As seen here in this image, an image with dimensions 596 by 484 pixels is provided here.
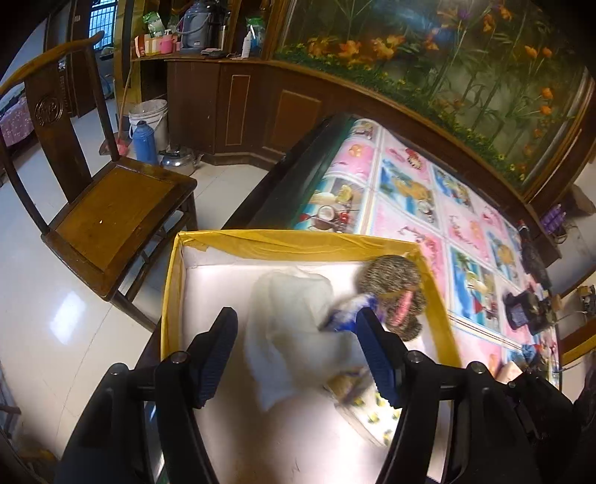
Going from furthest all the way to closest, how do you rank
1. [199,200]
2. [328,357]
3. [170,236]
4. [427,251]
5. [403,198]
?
[199,200]
[170,236]
[403,198]
[427,251]
[328,357]

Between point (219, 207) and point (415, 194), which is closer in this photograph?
point (415, 194)

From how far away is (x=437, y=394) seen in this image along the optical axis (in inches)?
2.02

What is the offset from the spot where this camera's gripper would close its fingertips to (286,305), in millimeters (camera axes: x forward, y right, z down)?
(17, -7, 1)

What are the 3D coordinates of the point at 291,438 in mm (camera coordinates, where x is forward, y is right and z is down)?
(127, -5, 139)

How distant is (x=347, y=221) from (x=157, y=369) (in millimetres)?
243

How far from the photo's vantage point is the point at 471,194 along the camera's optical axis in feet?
1.60

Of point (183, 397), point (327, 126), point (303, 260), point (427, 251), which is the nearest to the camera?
point (183, 397)

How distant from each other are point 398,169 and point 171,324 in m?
0.44

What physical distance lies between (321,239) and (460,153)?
1.27 metres

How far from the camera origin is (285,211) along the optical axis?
0.26 m

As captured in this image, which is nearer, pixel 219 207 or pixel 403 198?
pixel 403 198

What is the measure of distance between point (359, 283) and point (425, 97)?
4.175ft

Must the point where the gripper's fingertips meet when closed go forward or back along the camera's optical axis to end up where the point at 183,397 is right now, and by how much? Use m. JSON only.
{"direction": "back", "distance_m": 0.078}

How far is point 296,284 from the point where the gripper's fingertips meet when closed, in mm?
28

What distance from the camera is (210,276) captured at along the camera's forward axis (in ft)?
0.59

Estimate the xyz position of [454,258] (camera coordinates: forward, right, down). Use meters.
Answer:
(0.304, 0.252, 0.013)

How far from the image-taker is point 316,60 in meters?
0.91

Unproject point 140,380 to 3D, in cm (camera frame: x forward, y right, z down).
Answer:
(6.0, -5.9, 4.9)

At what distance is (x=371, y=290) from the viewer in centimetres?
18.7

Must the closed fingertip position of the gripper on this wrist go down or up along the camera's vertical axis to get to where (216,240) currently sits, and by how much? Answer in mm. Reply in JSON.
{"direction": "up", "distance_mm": 42}

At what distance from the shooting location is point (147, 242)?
0.49 meters

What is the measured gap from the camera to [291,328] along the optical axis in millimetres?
137

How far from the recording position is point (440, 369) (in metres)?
0.07

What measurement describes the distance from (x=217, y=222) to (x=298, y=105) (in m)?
0.79

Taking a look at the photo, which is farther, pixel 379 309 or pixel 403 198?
pixel 403 198

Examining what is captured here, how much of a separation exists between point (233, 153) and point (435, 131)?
1.25 m
